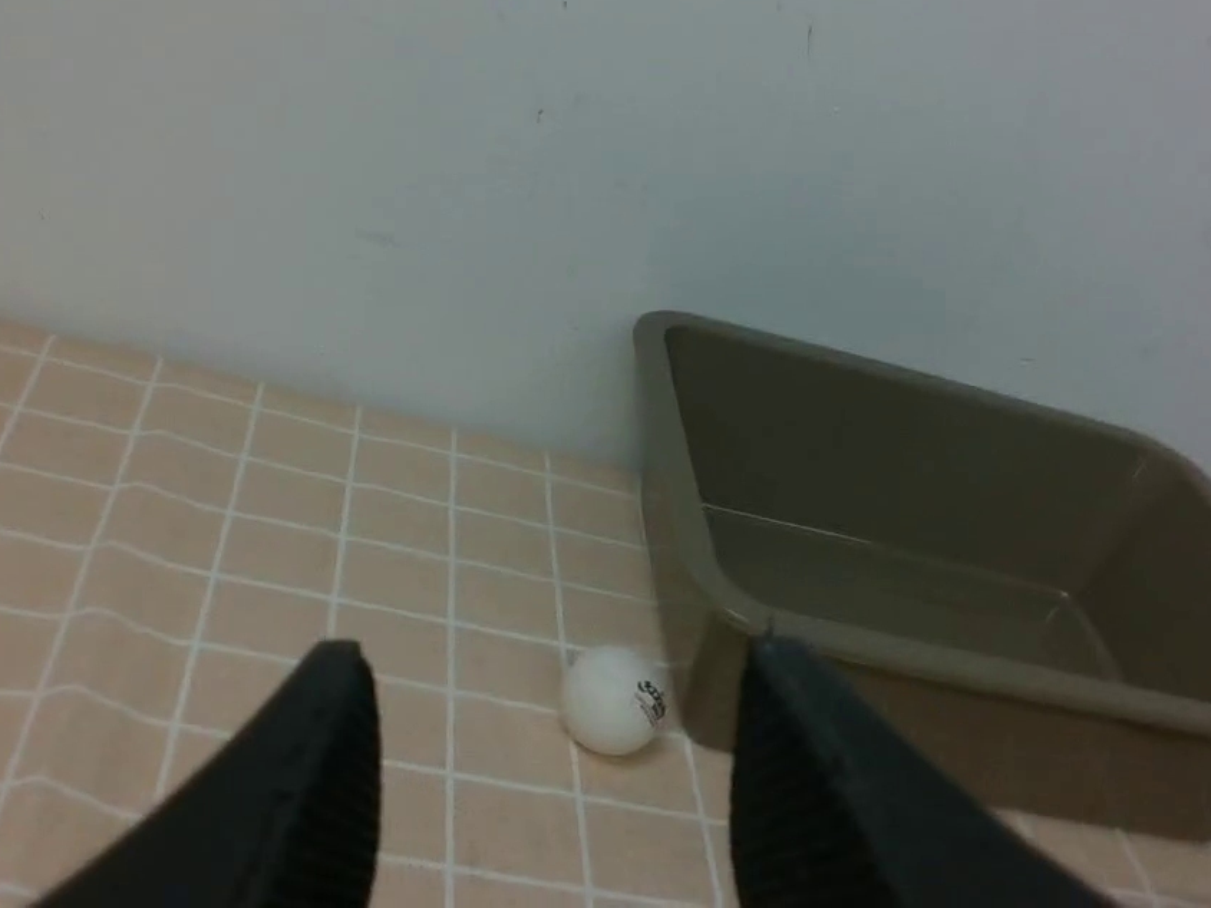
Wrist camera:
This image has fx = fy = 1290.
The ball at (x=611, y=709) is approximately 1.5 inches in width.
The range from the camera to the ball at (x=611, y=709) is 18.3 inches.
